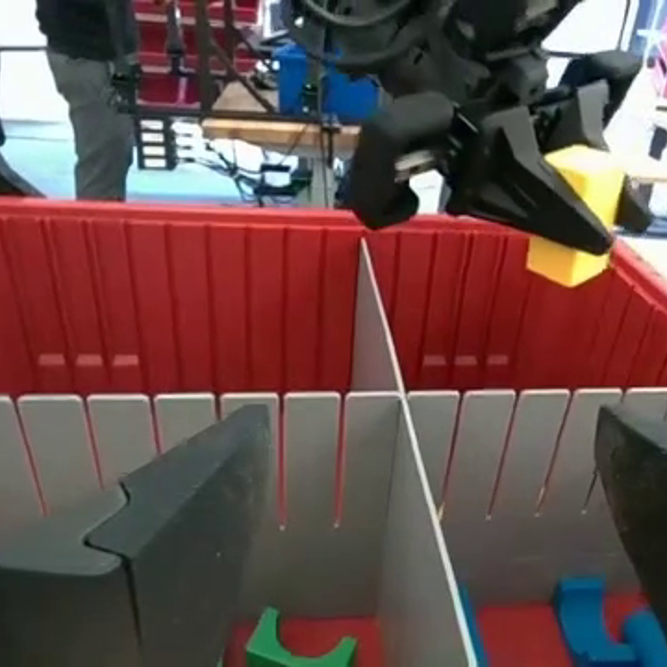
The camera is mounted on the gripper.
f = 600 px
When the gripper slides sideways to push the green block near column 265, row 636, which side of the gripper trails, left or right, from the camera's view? right
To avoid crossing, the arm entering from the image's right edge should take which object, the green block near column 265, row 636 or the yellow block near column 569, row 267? the yellow block
